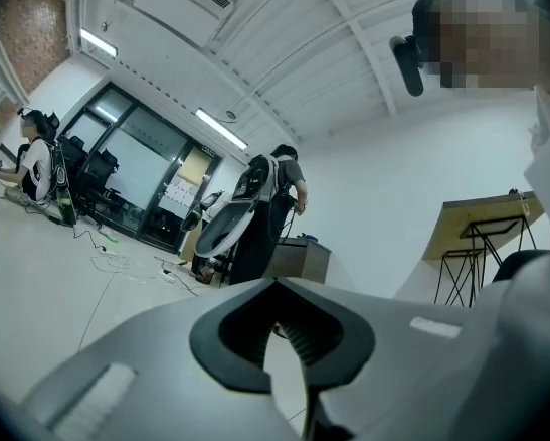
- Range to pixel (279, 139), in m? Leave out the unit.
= 2.91
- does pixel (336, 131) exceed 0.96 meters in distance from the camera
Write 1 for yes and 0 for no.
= 1
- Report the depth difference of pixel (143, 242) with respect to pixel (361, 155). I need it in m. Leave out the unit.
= 0.47
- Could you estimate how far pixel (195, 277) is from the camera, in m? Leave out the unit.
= 1.60
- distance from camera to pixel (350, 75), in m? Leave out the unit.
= 1.45
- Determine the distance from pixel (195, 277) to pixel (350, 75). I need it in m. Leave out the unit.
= 3.32
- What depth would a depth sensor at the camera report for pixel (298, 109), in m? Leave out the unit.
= 2.22
